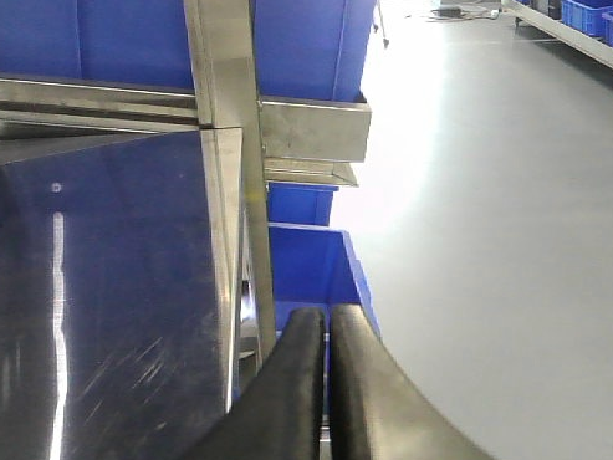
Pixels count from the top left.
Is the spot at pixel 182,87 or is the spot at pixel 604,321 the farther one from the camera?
The spot at pixel 604,321
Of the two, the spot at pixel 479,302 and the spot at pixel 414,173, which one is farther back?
The spot at pixel 414,173
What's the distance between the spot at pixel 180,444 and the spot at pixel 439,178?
2.10 meters
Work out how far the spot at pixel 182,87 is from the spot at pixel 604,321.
1.31 meters
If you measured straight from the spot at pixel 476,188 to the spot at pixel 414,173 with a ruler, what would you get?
0.25 meters
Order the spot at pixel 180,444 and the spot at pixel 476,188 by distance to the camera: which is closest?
The spot at pixel 180,444
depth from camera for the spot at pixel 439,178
2.30 meters
